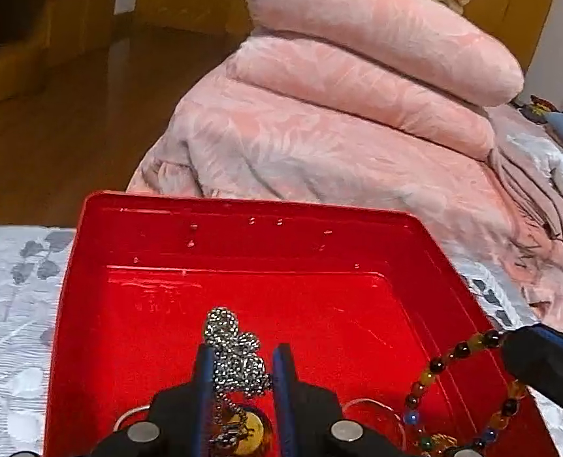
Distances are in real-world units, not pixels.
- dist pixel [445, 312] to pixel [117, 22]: 366 cm
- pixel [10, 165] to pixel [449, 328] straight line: 137 cm
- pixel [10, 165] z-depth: 113 cm
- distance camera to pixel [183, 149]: 68 cm
